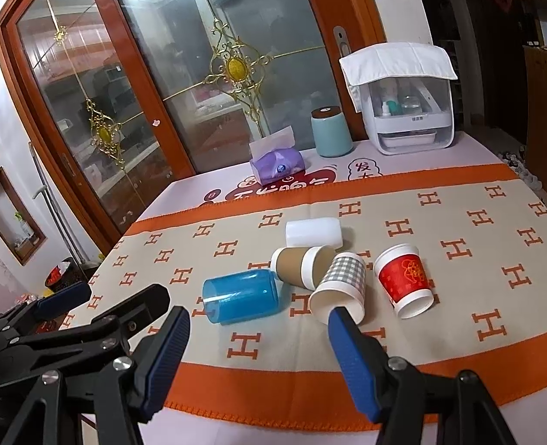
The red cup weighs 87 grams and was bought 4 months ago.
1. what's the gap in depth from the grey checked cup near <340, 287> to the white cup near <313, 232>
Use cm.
12.3cm.
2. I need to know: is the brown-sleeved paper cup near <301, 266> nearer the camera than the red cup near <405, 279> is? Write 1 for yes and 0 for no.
0
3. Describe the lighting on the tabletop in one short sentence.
The tabletop is brightly and fairly evenly lit.
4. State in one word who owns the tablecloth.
Unknown
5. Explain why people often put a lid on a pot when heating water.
A lid traps heat and steam, so the water boils faster.
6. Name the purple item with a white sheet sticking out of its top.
a pack of tissues
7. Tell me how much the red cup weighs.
87 grams
